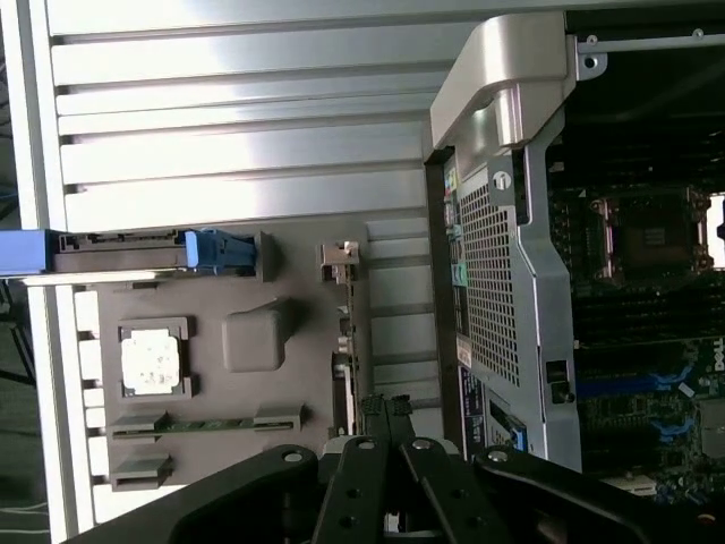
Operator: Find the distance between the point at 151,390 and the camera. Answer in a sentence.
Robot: Relative to the camera, the point at 151,390 sits at a depth of 34.3 centimetres.
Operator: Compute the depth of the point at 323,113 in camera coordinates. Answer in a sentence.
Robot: The camera is separated from the point at 323,113 by 36.4 centimetres.
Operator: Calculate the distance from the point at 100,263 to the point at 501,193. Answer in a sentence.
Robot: The estimated distance from the point at 501,193 to the point at 100,263 is 19.4 centimetres.
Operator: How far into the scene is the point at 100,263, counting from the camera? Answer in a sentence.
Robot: The point at 100,263 lies at roughly 20.8 centimetres from the camera.
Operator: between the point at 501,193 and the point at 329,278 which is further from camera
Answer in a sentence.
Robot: Between the point at 501,193 and the point at 329,278, the object deeper in the scene is the point at 329,278.
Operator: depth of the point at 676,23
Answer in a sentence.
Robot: The picture puts the point at 676,23 at a depth of 20.1 centimetres.
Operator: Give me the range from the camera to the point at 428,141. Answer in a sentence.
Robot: The point at 428,141 sits 32.8 centimetres from the camera.
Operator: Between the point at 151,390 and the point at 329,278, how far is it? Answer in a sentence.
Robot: The actual distance between the point at 329,278 and the point at 151,390 is close to 16.3 centimetres.
